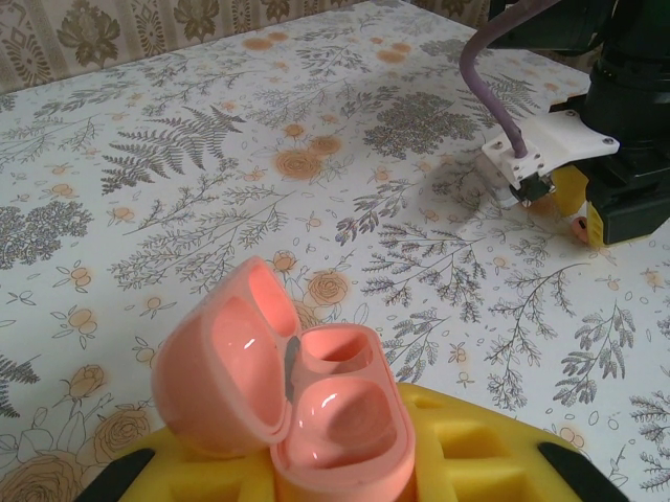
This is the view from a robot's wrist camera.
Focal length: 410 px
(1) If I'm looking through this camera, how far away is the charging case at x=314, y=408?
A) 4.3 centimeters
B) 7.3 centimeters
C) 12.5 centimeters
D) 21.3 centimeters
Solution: B) 7.3 centimeters
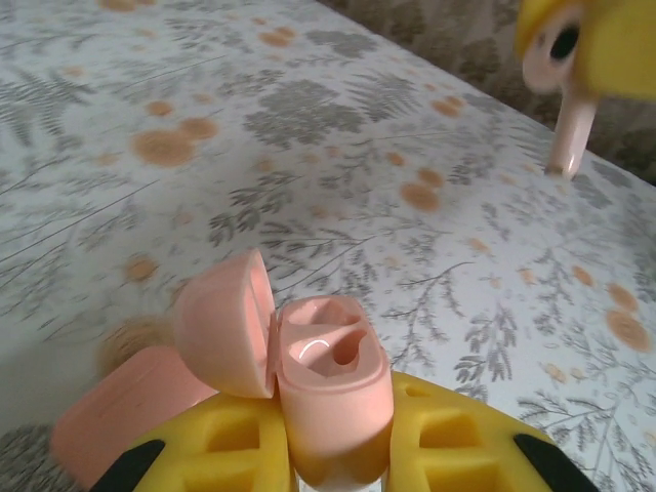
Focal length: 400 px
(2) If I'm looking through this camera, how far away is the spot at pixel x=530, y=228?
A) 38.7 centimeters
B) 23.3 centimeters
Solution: A) 38.7 centimeters
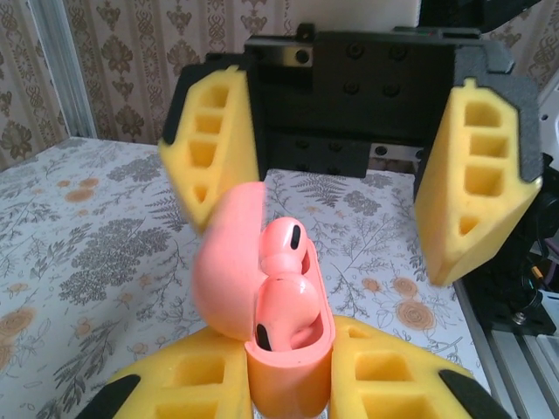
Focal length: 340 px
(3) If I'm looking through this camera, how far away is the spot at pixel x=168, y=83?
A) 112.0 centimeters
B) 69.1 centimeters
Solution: B) 69.1 centimeters
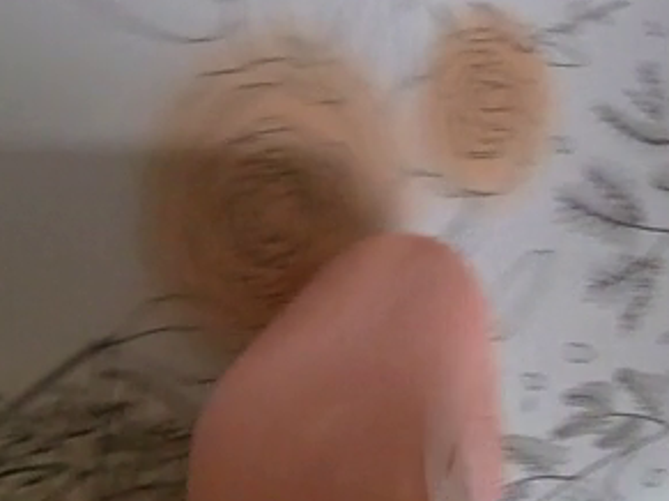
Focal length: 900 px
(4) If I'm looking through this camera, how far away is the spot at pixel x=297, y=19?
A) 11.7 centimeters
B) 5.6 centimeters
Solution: A) 11.7 centimeters
